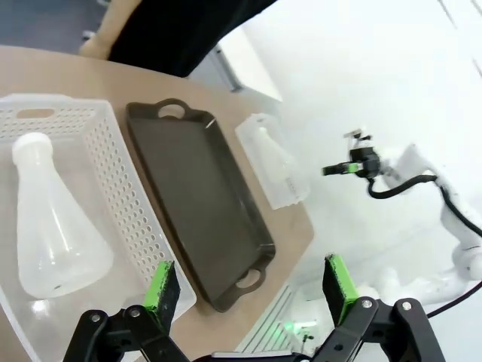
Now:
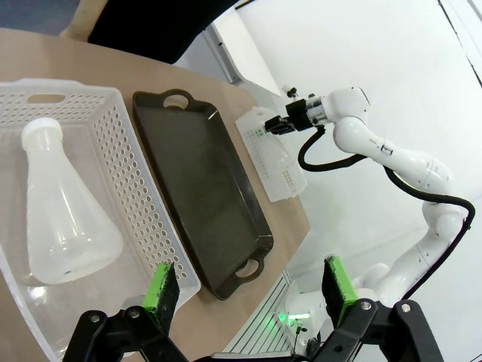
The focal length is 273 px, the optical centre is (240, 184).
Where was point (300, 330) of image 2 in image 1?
[307, 338]
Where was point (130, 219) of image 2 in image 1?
[124, 232]
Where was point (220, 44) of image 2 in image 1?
[218, 51]
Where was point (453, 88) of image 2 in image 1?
[456, 87]
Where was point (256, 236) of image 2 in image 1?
[257, 245]
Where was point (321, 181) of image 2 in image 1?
[326, 187]
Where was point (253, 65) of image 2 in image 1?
[253, 71]
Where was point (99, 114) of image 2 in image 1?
[91, 127]
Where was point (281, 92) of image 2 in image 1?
[283, 98]
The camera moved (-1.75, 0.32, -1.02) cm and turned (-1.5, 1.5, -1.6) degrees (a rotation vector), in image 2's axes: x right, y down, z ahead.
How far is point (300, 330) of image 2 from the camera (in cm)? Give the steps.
In image 1: (307, 338)
Lens distortion: too large to triangulate
Depth by eye ≈ 88.6 cm
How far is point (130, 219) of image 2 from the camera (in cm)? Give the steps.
In image 1: (124, 232)
Lens distortion: too large to triangulate
Depth by eye ≈ 35.5 cm
